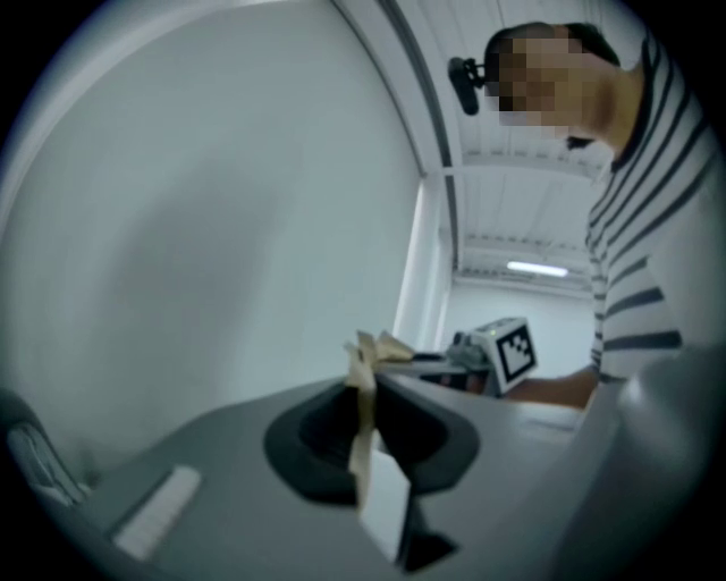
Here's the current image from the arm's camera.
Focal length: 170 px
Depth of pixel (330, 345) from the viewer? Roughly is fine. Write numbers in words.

twenty-three inches

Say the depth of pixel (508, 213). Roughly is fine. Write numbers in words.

seventy-one inches

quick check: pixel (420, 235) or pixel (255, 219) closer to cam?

pixel (255, 219)

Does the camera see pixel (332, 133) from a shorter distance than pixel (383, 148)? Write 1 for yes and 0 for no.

1

